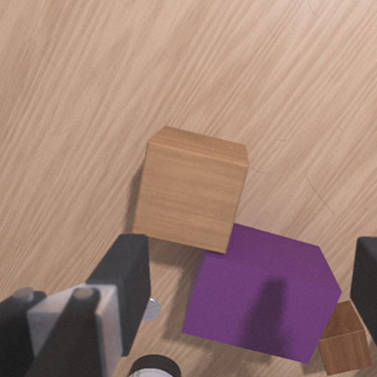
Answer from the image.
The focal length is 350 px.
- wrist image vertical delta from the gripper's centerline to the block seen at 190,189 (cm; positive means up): 1
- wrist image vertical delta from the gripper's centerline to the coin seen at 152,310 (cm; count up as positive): -11
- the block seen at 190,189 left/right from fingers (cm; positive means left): 3
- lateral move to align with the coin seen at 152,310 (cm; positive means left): 7
